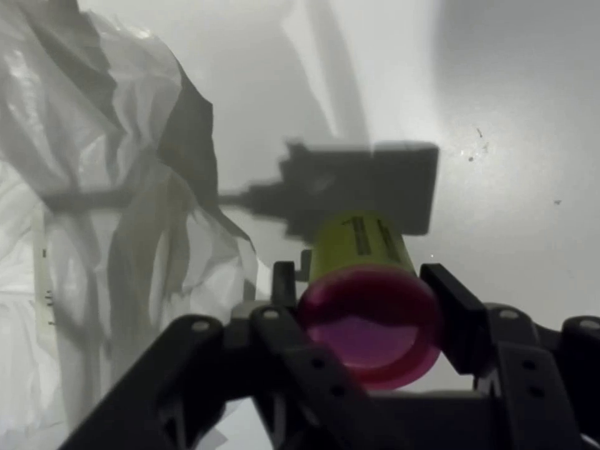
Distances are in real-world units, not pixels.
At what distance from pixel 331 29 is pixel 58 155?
12.8 cm

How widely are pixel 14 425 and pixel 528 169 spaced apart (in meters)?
0.300

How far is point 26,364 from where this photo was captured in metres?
0.242

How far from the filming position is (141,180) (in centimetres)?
20.2

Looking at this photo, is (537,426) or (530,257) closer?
(537,426)

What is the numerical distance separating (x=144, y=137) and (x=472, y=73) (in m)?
0.138

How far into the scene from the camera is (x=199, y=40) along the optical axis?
185 millimetres

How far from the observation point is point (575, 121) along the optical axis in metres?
0.191

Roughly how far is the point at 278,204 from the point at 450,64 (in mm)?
91

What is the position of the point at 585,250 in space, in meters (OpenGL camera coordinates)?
(0.127, -0.011, -0.211)

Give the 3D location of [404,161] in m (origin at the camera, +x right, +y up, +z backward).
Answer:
(0.045, 0.027, -0.200)

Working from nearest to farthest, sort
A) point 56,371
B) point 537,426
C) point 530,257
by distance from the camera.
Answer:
point 537,426 < point 530,257 < point 56,371

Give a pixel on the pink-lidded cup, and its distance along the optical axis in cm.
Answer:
(372, 313), 13.9 cm

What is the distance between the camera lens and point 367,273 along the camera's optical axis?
13.7cm

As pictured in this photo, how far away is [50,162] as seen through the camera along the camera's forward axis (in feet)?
0.648

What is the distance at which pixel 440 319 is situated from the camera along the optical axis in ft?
0.475

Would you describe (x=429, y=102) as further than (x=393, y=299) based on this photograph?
Yes

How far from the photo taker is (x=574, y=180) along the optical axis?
19.9 cm
